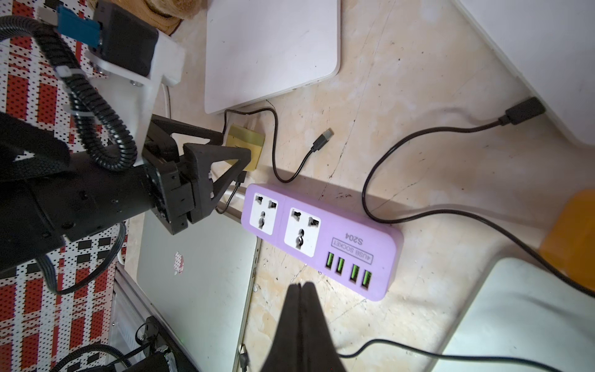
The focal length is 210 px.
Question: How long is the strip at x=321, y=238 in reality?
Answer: About 14.8 centimetres.

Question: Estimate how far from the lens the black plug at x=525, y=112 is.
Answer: About 12.8 centimetres.

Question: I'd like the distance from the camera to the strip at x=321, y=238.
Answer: About 17.8 centimetres.

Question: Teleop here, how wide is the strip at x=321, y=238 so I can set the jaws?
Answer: About 7.5 centimetres.

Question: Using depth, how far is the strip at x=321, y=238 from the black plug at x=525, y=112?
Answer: About 15.5 centimetres.

